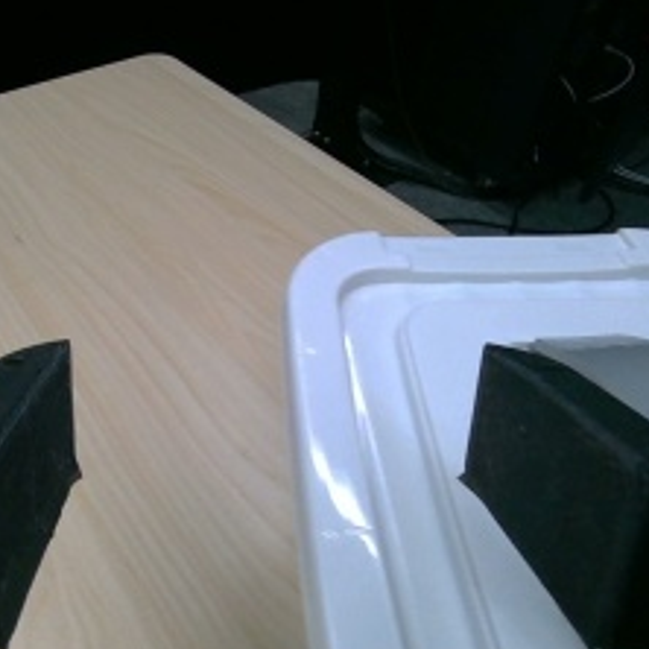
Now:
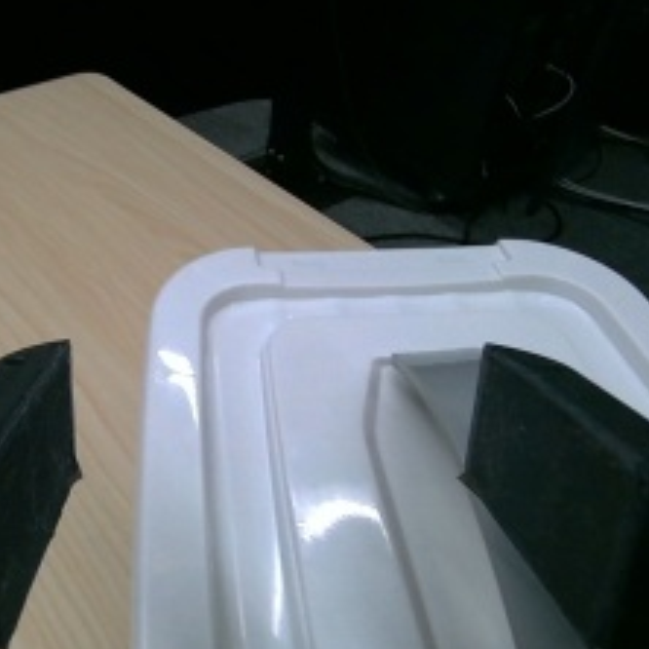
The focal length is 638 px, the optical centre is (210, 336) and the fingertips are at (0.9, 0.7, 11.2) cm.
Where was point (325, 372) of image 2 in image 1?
[463, 355]
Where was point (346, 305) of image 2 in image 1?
[472, 290]
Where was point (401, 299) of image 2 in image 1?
[527, 285]
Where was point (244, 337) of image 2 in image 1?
[377, 320]
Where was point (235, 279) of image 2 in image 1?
[364, 262]
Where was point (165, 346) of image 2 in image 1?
[304, 326]
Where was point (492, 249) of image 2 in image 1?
[613, 238]
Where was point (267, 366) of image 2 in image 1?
[406, 349]
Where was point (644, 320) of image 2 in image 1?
out of view
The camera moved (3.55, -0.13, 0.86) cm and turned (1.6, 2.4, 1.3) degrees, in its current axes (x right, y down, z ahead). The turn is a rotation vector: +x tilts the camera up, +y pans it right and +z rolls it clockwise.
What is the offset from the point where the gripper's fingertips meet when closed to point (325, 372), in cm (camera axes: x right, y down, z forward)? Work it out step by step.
In image 1: (463, 355)
Lens distortion: small
With the camera's turn undone = (463, 355) rotated by (-1.6, -2.4, -1.3) degrees = (433, 367)
Shift in x = 433 - 325 = 108 px
Pixels from centre = 433 - 210 = 223 px
Depth = (focal length · move right - pixels from centre · move ahead) / shift = (638 · 3.55 - 223 · 0.86) / 108 = (2264.9 - 191.78) / 108 = 2073.12 / 108 = 19.2 cm
Right of the camera = (x - centre x) · depth / focal length = (325 - 210) · 19.2 / 638 = 3.5 cm
Down from the camera = (y - centre y) · depth / focal length = (372 - 336) · 19.2 / 638 = 1.1 cm
Offset = (right, down, depth) - fingertips = (3.5, 1.1, 19.2) - (0.9, 0.7, 11.2) = (2.6, 0.4, 8.0) cm
Between the fingers? no
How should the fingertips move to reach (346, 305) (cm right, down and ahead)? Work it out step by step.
In image 1: (472, 290)
Lens distortion: small
With the camera's turn undone = (472, 290) rotated by (-1.6, -2.4, -1.3) degrees = (440, 303)
Shift in x = 440 - 346 = 94 px
Pixels from centre = 440 - 210 = 230 px
Depth = (focal length · move right - pixels from centre · move ahead) / shift = (638 · 3.55 - 230 · 0.86) / 94 = (2264.9 - 197.8) / 94 = 2067.1 / 94 = 22.0 cm
Right of the camera = (x - centre x) · depth / focal length = (346 - 210) · 22.0 / 638 = 4.7 cm
Down from the camera = (y - centre y) · depth / focal length = (305 - 336) · 22.0 / 638 = -1.1 cm
Offset = (right, down, depth) - fingertips = (4.7, -1.1, 22.0) - (0.9, 0.7, 11.2) = (3.8, -1.8, 10.8) cm
Between the fingers? no
